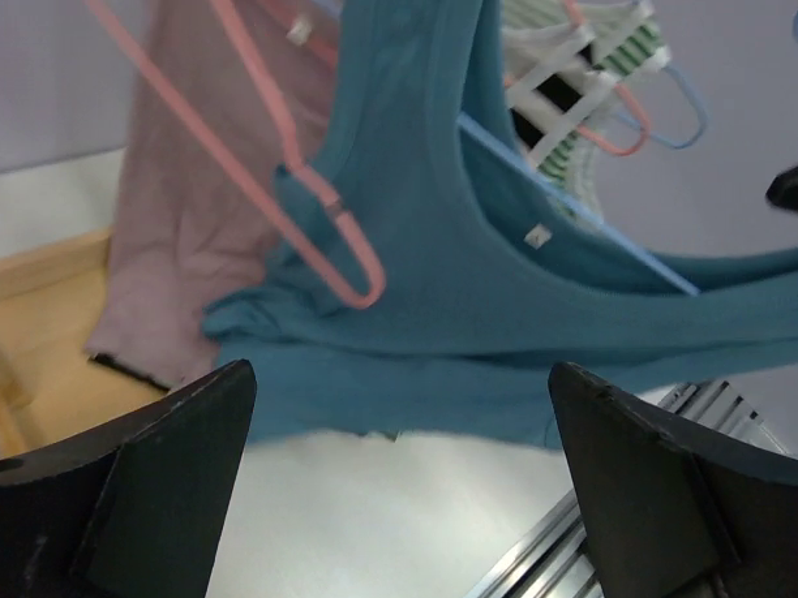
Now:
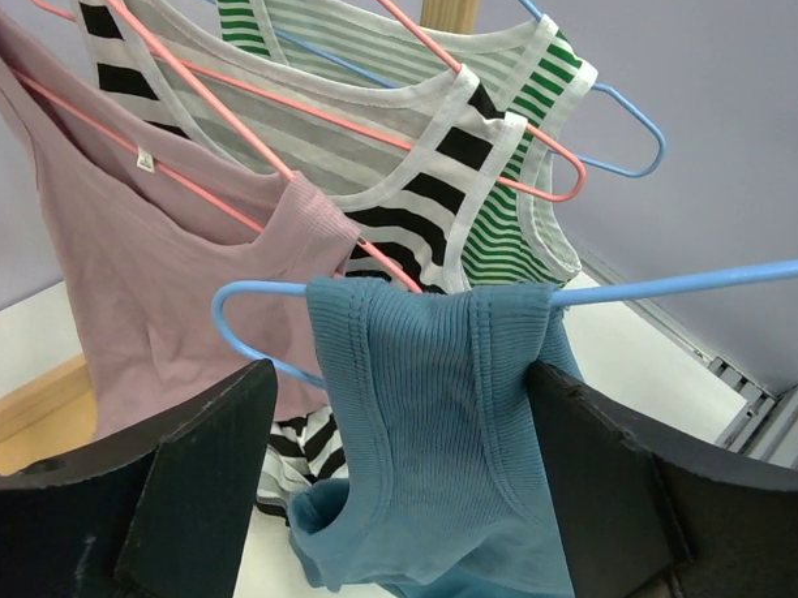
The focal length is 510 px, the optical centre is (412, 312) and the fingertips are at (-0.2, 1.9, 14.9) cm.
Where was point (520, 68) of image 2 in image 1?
[610, 39]
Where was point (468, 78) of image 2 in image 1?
[585, 33]
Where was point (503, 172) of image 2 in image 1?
[584, 120]
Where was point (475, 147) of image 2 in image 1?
[565, 95]
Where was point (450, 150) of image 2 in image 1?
[546, 92]
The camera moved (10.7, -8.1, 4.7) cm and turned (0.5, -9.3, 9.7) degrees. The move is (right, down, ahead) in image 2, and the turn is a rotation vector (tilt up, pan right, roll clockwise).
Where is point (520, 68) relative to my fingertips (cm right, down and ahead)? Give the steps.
In image 1: (610, 39)
Lens distortion: small
With the camera's turn undone = (610, 39) rotated by (-0.5, 9.3, -9.7) degrees = (657, -14)
Disparity in x = 657 - 520 = 137 px
Pixels from centre = 657 - 412 = 245 px
Depth = (focal length * move right - pixels from centre * move ahead) / disparity = (510 * 10.7 - 245 * 4.7) / 137 = (5457 - 1151.5) / 137 = 4305.5 / 137 = 31.4 cm
Right of the camera = (x - centre x) * depth / focal length = (520 - 412) * 31.4 / 510 = 6.6 cm
Down from the camera = (y - centre y) * depth / focal length = (68 - 312) * 31.4 / 510 = -15.0 cm
From the fingertips = (right, down, depth) - fingertips = (6.6, -15.0, 31.4) - (-0.2, 1.9, 14.9) = (6.8, -16.9, 16.5) cm
Between the fingers? no
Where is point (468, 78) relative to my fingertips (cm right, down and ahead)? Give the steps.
In image 1: (585, 33)
Lens distortion: small
With the camera's turn undone = (585, 33) rotated by (-0.5, 9.3, -9.7) degrees = (628, -13)
Disparity in x = 628 - 468 = 160 px
Pixels from centre = 628 - 412 = 216 px
Depth = (focal length * move right - pixels from centre * move ahead) / disparity = (510 * 10.7 - 216 * 4.7) / 160 = (5457 - 1015.2) / 160 = 4441.8 / 160 = 27.8 cm
Right of the camera = (x - centre x) * depth / focal length = (468 - 412) * 27.8 / 510 = 3.1 cm
Down from the camera = (y - centre y) * depth / focal length = (78 - 312) * 27.8 / 510 = -12.8 cm
From the fingertips = (right, down, depth) - fingertips = (3.1, -12.8, 27.8) - (-0.2, 1.9, 14.9) = (3.3, -14.7, 12.9) cm
Between the fingers? no
